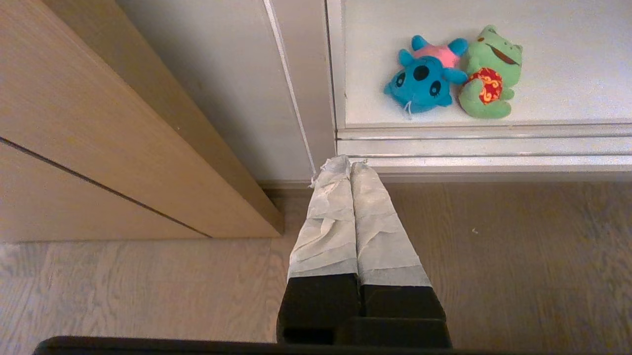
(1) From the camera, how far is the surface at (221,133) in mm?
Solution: 512 mm
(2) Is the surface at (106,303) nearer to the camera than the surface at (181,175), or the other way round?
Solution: The surface at (181,175)
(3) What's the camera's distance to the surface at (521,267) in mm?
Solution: 679 mm
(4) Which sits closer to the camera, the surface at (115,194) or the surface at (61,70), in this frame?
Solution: The surface at (61,70)
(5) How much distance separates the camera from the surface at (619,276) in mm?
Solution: 657 mm
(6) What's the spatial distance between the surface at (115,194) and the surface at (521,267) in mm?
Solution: 771 mm
